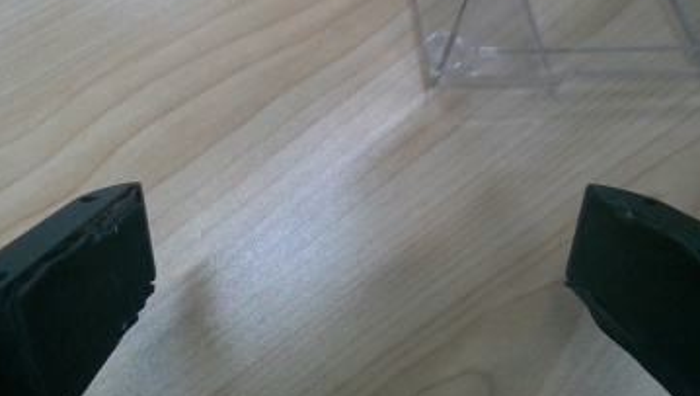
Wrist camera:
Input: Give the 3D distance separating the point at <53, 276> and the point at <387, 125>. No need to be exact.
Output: ~10 cm
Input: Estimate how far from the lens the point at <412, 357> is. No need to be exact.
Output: ~11 cm
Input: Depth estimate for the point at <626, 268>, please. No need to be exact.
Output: ~8 cm
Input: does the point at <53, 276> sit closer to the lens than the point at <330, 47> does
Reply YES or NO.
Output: YES
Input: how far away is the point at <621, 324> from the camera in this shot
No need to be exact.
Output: ~8 cm
